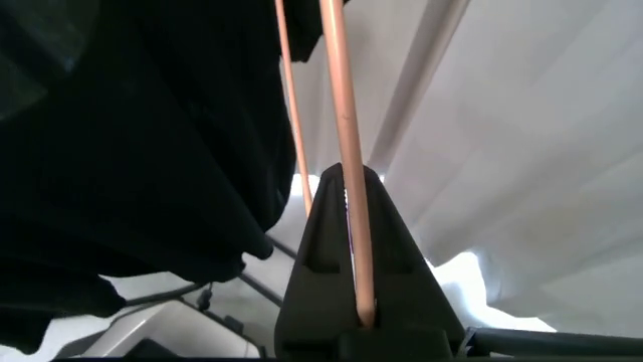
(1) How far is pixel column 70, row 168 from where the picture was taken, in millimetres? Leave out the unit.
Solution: 273
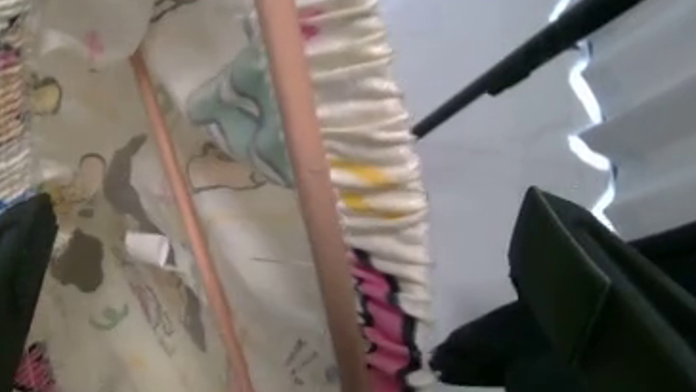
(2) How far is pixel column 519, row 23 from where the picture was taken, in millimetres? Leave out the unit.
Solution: 1700
